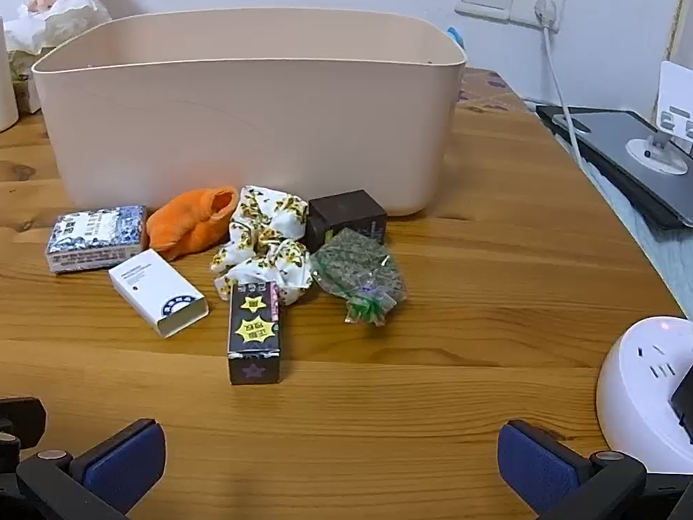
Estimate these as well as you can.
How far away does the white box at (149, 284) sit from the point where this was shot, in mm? 284 mm
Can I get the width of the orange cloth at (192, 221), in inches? 1.5 in
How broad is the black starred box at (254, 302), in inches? 1.0 in
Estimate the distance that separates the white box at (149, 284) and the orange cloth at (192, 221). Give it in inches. 2.1 in
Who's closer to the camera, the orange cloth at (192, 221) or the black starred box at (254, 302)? the black starred box
